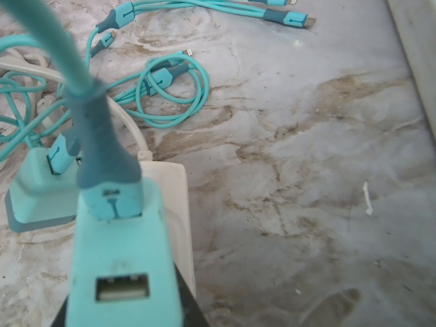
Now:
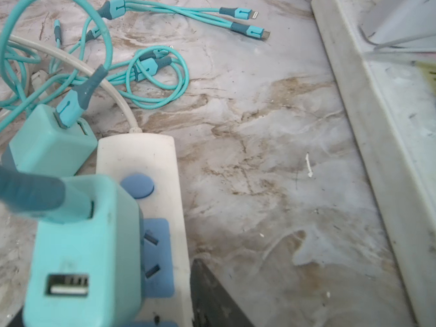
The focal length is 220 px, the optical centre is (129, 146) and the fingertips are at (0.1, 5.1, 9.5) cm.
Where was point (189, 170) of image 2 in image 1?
[208, 204]
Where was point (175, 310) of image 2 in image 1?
out of view
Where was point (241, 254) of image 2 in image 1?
[269, 315]
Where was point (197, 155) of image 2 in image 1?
[218, 184]
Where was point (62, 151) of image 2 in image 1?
[56, 198]
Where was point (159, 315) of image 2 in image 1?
out of view
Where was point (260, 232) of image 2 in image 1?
[296, 288]
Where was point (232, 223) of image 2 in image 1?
[259, 273]
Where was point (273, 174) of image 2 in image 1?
[315, 210]
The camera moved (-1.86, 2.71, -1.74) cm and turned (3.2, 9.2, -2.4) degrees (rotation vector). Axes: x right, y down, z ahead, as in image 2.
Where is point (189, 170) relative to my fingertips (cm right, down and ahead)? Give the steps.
Same point in image 1: (208, 204)
Lens distortion: small
Corrected for the turn = (208, 204) rotated by (-3.2, -9.2, 2.4) degrees = (168, 217)
Shift in y = 217 - 170 = 47 px
Pixels from centre = 217 - 146 = 71 px
Depth = (focal length · move down - pixels from centre · move ahead) / shift = (220 · 2.71 - 71 · (-1.74)) / 47 = (596.2 - (-123.54)) / 47 = 719.74 / 47 = 15.3 cm
Right of the camera = (x - centre x) · depth / focal length = (189 - 129) · 15.3 / 220 = 4.2 cm
Down from the camera = (y - centre y) · depth / focal length = (170 - 146) · 15.3 / 220 = 1.7 cm
From the fingertips = (right, down, depth) - fingertips = (4.2, 1.7, 15.3) - (0.1, 5.1, 9.5) = (4.1, -3.4, 5.8) cm
Between the fingers? no
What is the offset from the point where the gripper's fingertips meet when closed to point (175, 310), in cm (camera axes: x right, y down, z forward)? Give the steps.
Same point in image 1: out of view, so can't triangulate
Estimated depth ≈ 9.7 cm
Right of the camera ≈ 2.0 cm
Down from the camera ≈ 6.8 cm
From the fingertips = (right, down, depth) - fingertips = (2.0, 6.8, 9.7) - (0.1, 5.1, 9.5) = (1.9, 1.7, 0.2) cm
Between the fingers? maybe
